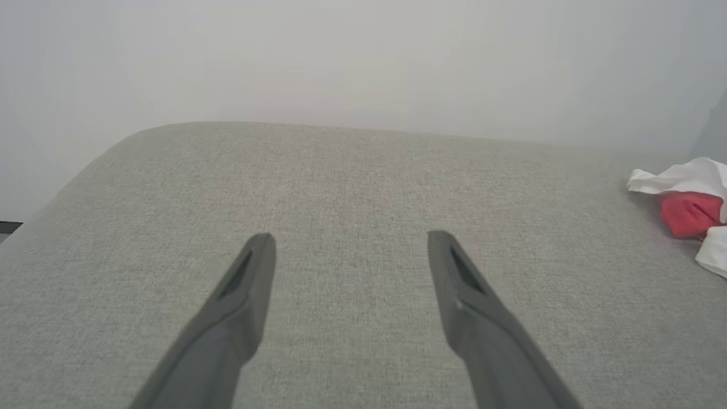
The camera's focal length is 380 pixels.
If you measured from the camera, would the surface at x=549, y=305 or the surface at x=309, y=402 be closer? the surface at x=309, y=402
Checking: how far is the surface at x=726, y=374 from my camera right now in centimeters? 21.2 centimeters
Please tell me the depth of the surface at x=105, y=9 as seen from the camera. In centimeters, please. 55.0 centimeters
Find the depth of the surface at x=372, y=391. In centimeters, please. 19.3 centimeters
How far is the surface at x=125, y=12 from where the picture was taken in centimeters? 55.3 centimeters
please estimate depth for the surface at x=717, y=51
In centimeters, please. 60.4 centimeters
